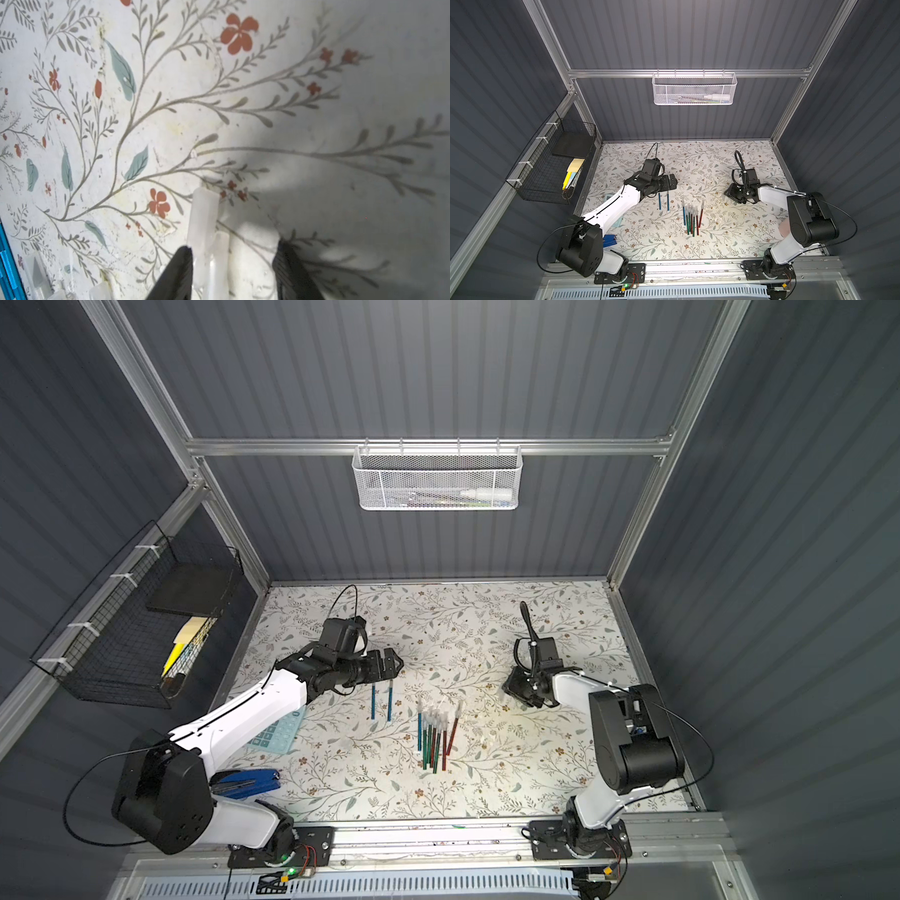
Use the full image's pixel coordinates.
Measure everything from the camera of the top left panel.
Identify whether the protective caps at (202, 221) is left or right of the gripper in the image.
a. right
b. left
b
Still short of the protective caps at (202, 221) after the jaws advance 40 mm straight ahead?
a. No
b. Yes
a
